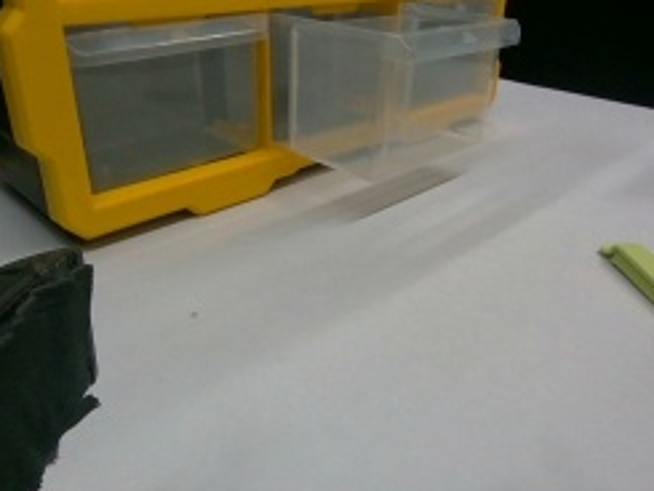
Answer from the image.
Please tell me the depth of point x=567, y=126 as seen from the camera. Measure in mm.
approx. 515 millimeters

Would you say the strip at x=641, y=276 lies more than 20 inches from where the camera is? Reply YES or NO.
NO

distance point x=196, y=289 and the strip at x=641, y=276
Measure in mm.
approx. 212 millimeters

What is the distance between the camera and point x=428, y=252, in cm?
approx. 30.8 centimeters

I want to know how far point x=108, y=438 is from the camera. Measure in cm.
approx. 19.1 centimeters

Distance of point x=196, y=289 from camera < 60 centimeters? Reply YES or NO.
YES

